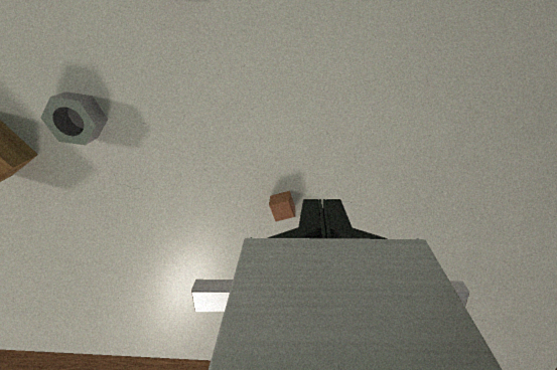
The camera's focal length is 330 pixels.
For this frame, decide whether the end effector is aligned with the block at (282, 206) to within 3 cm.

No

Tell me the sideways distance I'd have to cover to line up with the nut at (63, 122). [cm]

18.1 cm to the left

Checking alignment with the block at (0, 151): does the arm go left or right?

Left

Required end-effector translation to the spot at pixel (495, 32) in cm?

12.0 cm to the right, 7.7 cm up and 11.3 cm forward

